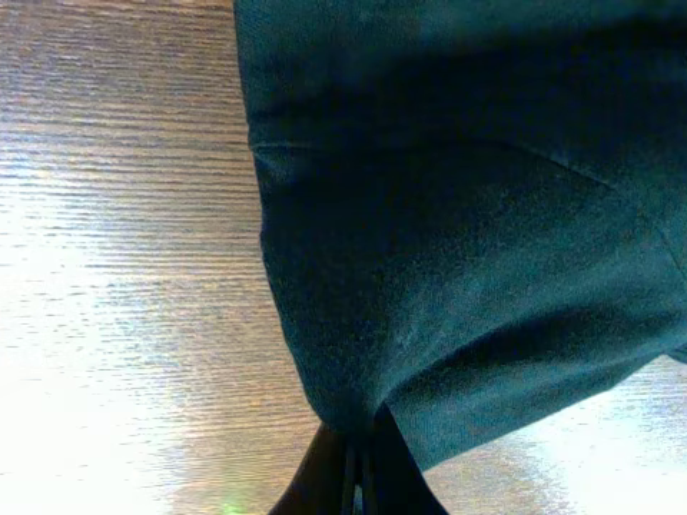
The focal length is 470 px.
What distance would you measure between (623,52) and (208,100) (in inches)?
4.24

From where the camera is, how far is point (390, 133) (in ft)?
0.408

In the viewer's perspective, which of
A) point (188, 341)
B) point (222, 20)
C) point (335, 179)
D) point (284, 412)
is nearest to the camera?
point (222, 20)

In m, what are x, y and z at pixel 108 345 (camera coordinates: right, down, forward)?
(-0.073, 0.028, 0.148)

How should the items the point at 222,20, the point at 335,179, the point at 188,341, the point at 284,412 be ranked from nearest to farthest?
the point at 222,20, the point at 335,179, the point at 188,341, the point at 284,412

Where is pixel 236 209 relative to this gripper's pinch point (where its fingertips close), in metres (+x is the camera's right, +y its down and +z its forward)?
(-0.033, -0.047, 0.034)

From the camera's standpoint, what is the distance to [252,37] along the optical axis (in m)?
0.108

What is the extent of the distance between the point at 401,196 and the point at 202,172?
0.053 metres

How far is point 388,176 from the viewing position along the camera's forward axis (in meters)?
0.125

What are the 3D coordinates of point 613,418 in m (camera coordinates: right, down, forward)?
(0.119, 0.071, 0.197)

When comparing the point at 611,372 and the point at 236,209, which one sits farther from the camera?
the point at 611,372

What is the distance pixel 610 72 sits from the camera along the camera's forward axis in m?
0.120

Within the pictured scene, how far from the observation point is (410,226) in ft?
0.416

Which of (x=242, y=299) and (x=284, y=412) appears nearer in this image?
(x=242, y=299)

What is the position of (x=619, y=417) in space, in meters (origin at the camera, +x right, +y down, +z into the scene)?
(0.121, 0.070, 0.197)

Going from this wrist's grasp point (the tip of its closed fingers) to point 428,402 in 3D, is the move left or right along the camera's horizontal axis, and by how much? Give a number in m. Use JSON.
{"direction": "right", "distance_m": 0.025}

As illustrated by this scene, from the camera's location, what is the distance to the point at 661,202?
13.6cm

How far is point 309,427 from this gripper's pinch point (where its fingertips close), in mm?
89

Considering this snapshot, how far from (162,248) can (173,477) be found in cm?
10.3

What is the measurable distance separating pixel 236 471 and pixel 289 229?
11.2 cm

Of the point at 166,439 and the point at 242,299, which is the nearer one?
the point at 242,299

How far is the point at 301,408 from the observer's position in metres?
0.171

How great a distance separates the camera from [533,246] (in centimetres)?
13.4

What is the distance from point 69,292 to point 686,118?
0.183 m

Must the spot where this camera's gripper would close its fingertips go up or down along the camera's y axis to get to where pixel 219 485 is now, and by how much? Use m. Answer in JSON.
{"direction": "down", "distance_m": 0.058}

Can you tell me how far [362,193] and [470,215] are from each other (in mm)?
31

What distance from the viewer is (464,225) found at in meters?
0.128
